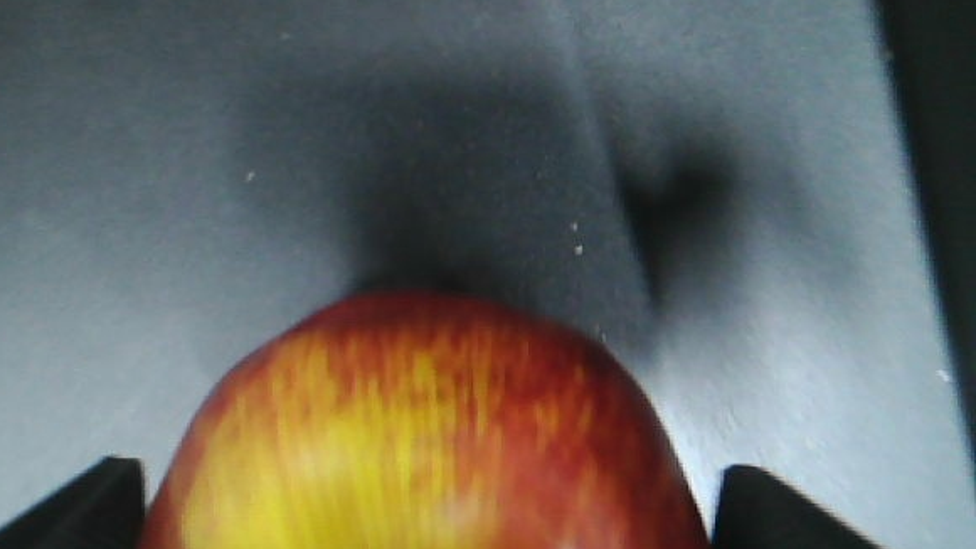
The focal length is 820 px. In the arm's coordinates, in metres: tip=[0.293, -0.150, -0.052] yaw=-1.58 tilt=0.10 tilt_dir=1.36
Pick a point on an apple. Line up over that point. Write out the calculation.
Apple: pixel (424, 534)
Where the gripper would land: (449, 524)
Offset right in the image ≈ 0.000 m
Offset up in the image ≈ 0.018 m
Image right, in the arm's axes = (cos(yaw), sin(yaw)) = (cos(-1.58), sin(-1.58)) = (-0.009, -1.000)
Image up, in the arm's axes = (-sin(yaw), cos(yaw)) = (1.000, -0.009)
Move = offset right × image right + offset up × image up = 0.000 × (-0.009, -1.000) + 0.018 × (1.000, -0.009) = (0.018, 0.000) m
Goal = tip + move = (0.293, -0.150) + (0.018, 0.000) = (0.311, -0.150) m
Length of the move = √(0.018² + 0.000²) = 0.018 m
Lined up before moving (within 0.02 m)? 0.018 < 0.02, so yes
